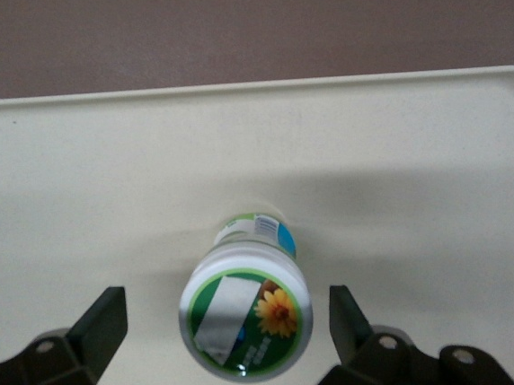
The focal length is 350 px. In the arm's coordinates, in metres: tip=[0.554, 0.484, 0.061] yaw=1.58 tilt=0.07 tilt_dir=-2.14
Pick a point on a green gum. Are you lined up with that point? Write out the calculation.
Green gum: pixel (245, 318)
Going straight down, the gripper lands at: (229, 288)
Gap right in the image ≈ 0.009 m
Gap up in the image ≈ -0.005 m
Image right, in the arm's axes = (cos(yaw), sin(yaw)) = (cos(1.58), sin(1.58)) = (-0.009, 1.000)
Image up, in the arm's axes = (-sin(yaw), cos(yaw)) = (-1.000, -0.009)
Move = gap right · image right + gap up · image up = 0.009 · (-0.009, 1.000) + (-0.005) · (-1.000, -0.009) = (0.005, 0.009) m
Target = tip + move = (0.554, 0.484) + (0.005, 0.009) = (0.559, 0.493) m
Length of the move = √(0.005² + 0.009²) = 0.010 m
Lined up (within 0.02 m)? 0.010 < 0.02, so yes
